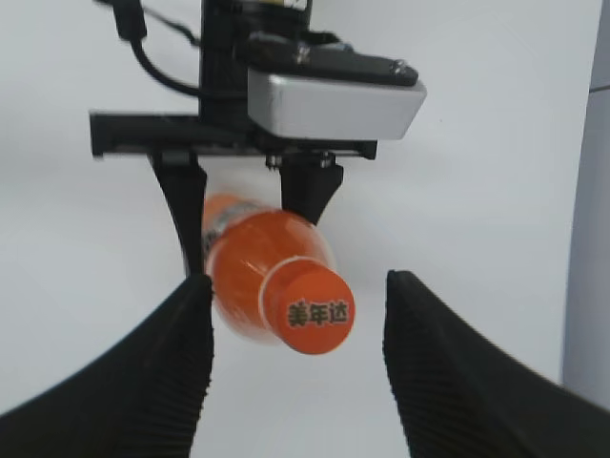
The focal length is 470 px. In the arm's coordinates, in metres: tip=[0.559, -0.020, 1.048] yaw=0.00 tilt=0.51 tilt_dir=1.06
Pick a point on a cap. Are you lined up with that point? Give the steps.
Cap: at (311, 308)
Going straight down, the gripper lands at: (265, 285)
Gap right in the image ~ 0.014 m
Gap up in the image ~ -0.007 m
Image right, in the arm's axes = (cos(yaw), sin(yaw)) = (cos(0.00), sin(0.00)) = (1.000, 0.000)
Image up, in the arm's axes = (-sin(yaw), cos(yaw)) = (0.000, 1.000)
Move = gap right * image right + gap up * image up = 0.014 * (1.000, 0.000) + (-0.007) * (0.000, 1.000) = (0.014, -0.007) m
Goal = tip + move = (0.559, -0.020) + (0.014, -0.007) = (0.573, -0.027) m
Length of the move = sqrt(0.014**2 + (-0.007)**2) = 0.016 m
Lined up (within 0.02 m)? 0.016 < 0.02, so yes
